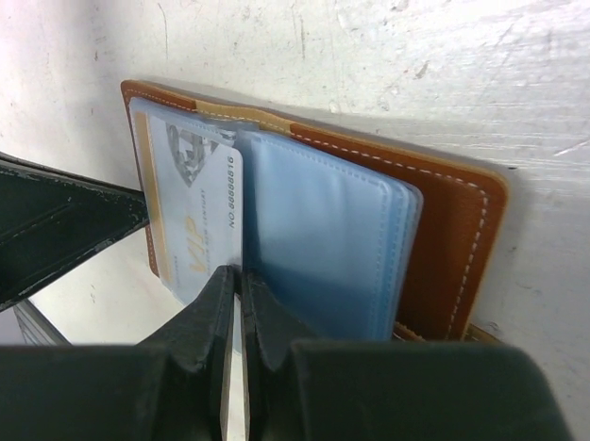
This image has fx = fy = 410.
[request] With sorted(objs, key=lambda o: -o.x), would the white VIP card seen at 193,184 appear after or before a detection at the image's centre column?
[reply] after
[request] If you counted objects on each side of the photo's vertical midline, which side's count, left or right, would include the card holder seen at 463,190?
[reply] right
